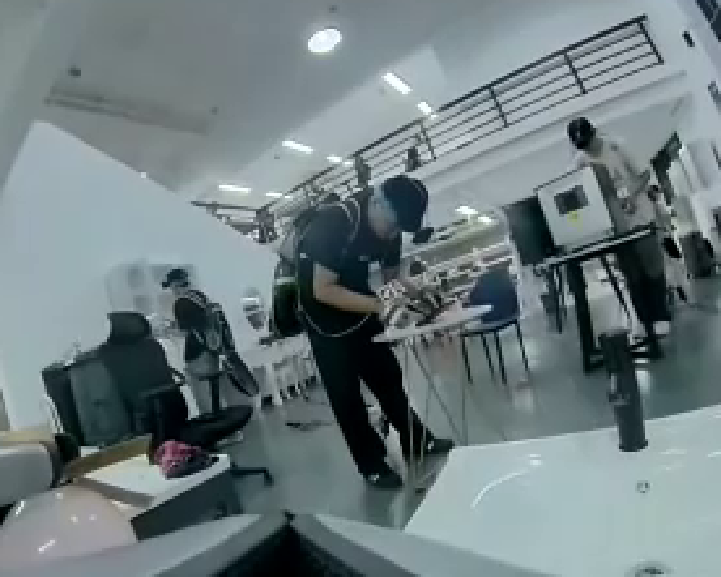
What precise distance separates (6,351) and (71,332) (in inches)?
25.03

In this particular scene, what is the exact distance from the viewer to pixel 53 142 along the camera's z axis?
2.88 metres

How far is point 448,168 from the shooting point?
19.683 ft

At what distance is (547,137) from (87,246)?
18.894 feet

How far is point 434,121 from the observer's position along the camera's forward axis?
20.577ft

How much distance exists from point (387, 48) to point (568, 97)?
3.13 meters

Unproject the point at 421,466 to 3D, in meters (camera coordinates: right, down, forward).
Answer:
(0.306, 0.824, 1.754)

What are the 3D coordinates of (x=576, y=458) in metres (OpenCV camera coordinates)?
(0.320, 0.238, 0.522)

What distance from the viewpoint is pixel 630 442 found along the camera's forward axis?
1.618 feet

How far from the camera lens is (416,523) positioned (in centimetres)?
49.9

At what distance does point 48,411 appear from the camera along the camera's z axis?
6.134 feet

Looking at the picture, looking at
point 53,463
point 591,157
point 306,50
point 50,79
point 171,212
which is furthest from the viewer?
point 306,50

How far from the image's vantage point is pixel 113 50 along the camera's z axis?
464.5 centimetres

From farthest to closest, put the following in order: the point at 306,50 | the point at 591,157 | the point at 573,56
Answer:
the point at 306,50 > the point at 573,56 > the point at 591,157

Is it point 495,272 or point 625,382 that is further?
point 495,272

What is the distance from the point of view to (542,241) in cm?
273.8

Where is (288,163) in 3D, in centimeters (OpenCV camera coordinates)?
(-148.7, -271.5, 825.2)

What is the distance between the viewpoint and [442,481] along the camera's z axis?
59.4 centimetres

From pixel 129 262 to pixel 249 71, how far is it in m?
4.60

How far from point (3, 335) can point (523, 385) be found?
3353 mm

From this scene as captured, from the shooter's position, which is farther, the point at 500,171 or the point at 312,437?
the point at 500,171

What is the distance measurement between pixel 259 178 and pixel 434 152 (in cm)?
405.5

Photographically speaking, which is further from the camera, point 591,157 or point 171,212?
point 171,212
